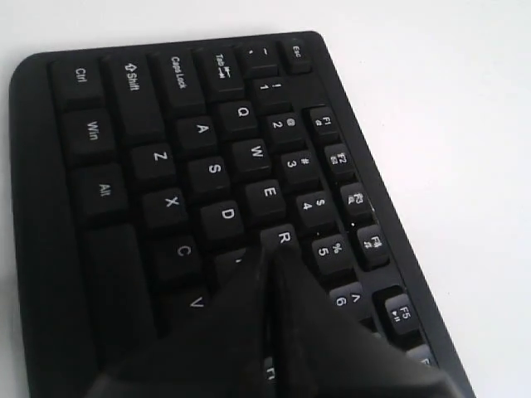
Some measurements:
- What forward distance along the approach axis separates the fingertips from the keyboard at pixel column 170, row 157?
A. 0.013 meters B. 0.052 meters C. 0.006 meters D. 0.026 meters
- B
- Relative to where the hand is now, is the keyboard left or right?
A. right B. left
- B
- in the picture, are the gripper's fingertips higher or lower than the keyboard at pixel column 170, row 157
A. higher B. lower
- B
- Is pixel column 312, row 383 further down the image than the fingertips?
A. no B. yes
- B
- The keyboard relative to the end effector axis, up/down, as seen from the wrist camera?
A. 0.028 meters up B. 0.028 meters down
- A
